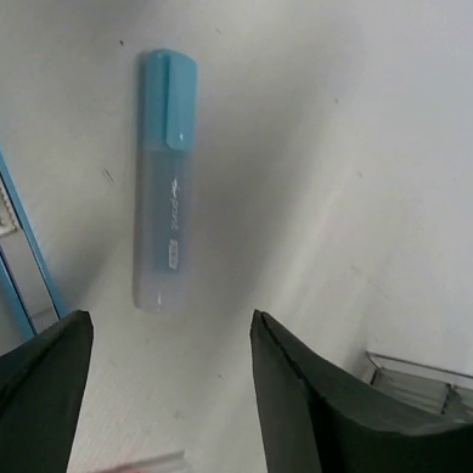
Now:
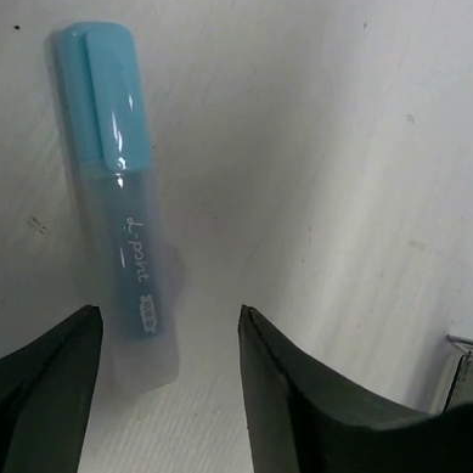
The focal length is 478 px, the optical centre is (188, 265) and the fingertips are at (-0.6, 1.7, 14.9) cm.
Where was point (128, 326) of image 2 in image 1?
[158, 259]
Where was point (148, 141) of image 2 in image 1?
[195, 135]
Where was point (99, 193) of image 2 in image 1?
[155, 161]
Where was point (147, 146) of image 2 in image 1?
[194, 138]
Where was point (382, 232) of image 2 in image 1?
[332, 252]
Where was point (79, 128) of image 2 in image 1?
[151, 116]
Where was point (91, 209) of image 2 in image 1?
[146, 173]
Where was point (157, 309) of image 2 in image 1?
[180, 253]
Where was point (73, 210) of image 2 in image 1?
[132, 173]
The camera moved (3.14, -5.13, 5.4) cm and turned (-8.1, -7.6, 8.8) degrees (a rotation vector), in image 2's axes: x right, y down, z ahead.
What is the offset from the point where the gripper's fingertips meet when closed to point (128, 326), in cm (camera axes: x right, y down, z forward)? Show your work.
Match in image 1: (158, 259)
Lens distortion: small
Without the rotation = (158, 259) rotated by (8.1, 7.6, -8.8) degrees = (216, 191)
Parallax in y = 191 - 326 = -135 px
Pixels from centre = 191 - 265 = -74 px
Depth = (focal length * move down - pixels from centre * move ahead) / parallax = (478 * (-5.13) - (-74) * 5.4) / (-135) = (-2452.14 - (-399.6)) / (-135) = -2052.54 / (-135) = 15.2 cm
Right of the camera = (x - centre x) * depth / focal length = (128 - 188) * 15.2 / 478 = -1.9 cm
Down from the camera = (y - centre y) * depth / focal length = (326 - 265) * 15.2 / 478 = 1.9 cm
From the fingertips = (right, down, depth) - fingertips = (-1.9, 1.9, 15.2) - (-0.6, 1.7, 14.9) = (-1.3, 0.2, 0.3) cm
Would closing now pinch that exact spot? yes
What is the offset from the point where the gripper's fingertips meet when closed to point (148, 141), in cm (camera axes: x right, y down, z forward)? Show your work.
Match in image 1: (195, 135)
Lens distortion: small
Without the rotation = (195, 135) rotated by (8.1, 7.6, -8.8) degrees = (234, 53)
Parallax in y = 53 - 141 = -88 px
Pixels from centre = 53 - 265 = -212 px
Depth = (focal length * move down - pixels from centre * move ahead) / parallax = (478 * (-5.13) - (-212) * 5.4) / (-88) = (-2452.14 - (-1144.8)) / (-88) = -1307.34 / (-88) = 14.9 cm
Right of the camera = (x - centre x) * depth / focal length = (148 - 188) * 14.9 / 478 = -1.2 cm
Down from the camera = (y - centre y) * depth / focal length = (141 - 265) * 14.9 / 478 = -3.9 cm
From the fingertips = (right, down, depth) - fingertips = (-1.2, -3.9, 14.9) - (-0.6, 1.7, 14.9) = (-0.6, -5.6, 0.0) cm
Would closing now pinch that exact spot? no
